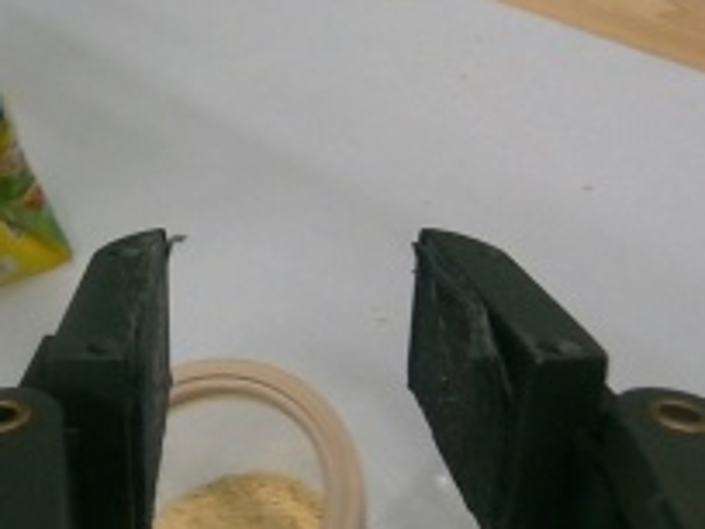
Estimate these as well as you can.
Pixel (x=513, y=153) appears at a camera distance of 38.5 cm.
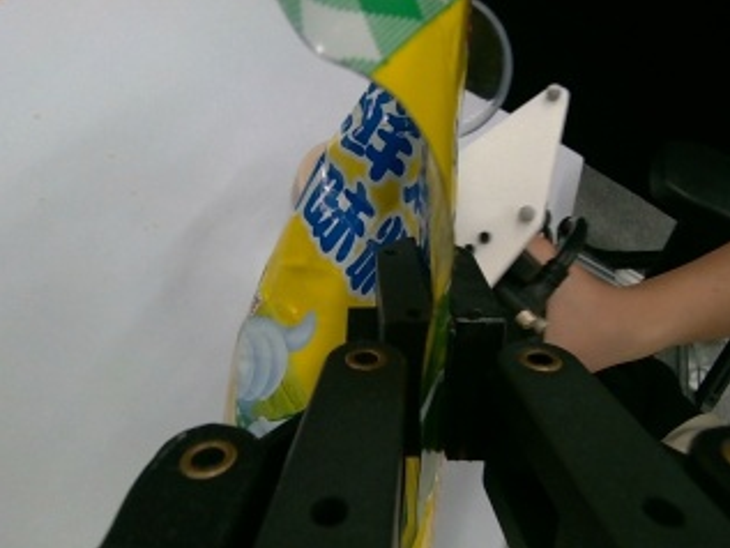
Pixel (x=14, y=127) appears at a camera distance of 33.9 cm.
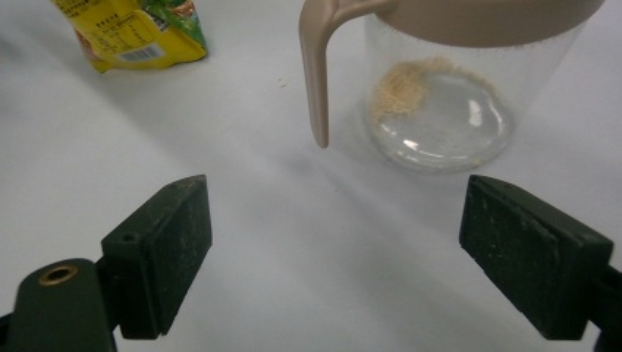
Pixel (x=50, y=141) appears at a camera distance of 22.1 cm.
